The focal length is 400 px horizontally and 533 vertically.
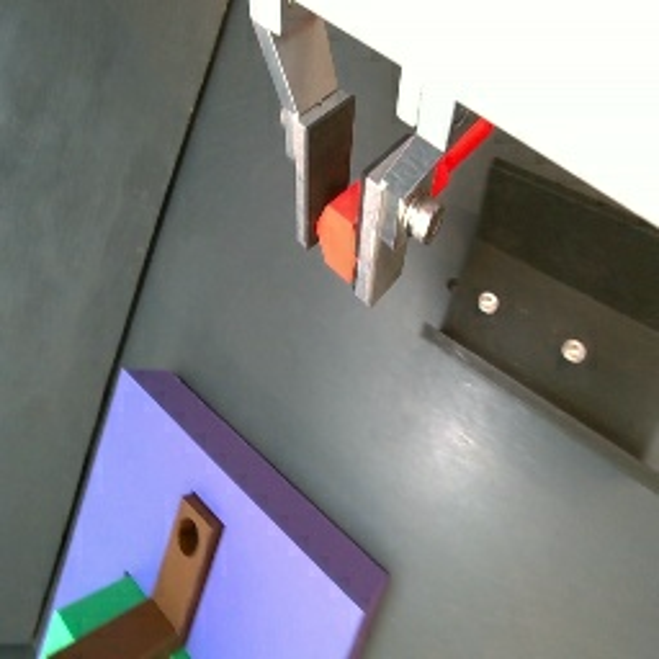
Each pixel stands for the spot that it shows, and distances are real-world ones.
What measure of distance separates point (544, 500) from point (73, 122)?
0.421m

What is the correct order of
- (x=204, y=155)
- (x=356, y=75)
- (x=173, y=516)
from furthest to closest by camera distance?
(x=204, y=155)
(x=356, y=75)
(x=173, y=516)

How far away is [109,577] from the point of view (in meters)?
0.313

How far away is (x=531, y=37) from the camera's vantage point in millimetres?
61

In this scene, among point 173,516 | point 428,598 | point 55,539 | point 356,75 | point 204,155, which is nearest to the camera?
point 428,598

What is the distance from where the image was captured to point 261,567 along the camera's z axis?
25.5cm

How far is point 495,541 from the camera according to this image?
9.72 inches

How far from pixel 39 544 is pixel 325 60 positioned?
46.4 centimetres

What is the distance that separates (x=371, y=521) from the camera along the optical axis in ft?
0.923

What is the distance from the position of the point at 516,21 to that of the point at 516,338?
0.204 metres

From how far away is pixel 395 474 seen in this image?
277 millimetres

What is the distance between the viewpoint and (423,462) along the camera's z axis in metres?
0.269

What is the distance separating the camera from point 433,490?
0.265 metres

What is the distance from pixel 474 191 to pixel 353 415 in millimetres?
142

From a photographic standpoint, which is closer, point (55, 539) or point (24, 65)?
point (24, 65)

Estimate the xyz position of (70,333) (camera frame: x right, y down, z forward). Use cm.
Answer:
(-23.9, 0.1, 38.0)

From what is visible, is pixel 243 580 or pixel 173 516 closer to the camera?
pixel 243 580

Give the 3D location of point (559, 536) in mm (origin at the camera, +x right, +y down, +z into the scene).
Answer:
(139, 89, 232)

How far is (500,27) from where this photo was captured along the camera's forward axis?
6.5cm

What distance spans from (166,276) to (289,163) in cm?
14.8

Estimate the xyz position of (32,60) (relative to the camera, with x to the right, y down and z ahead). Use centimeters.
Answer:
(-23.7, -16.7, 32.8)

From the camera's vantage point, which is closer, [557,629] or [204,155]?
[557,629]

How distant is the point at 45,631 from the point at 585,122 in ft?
1.821
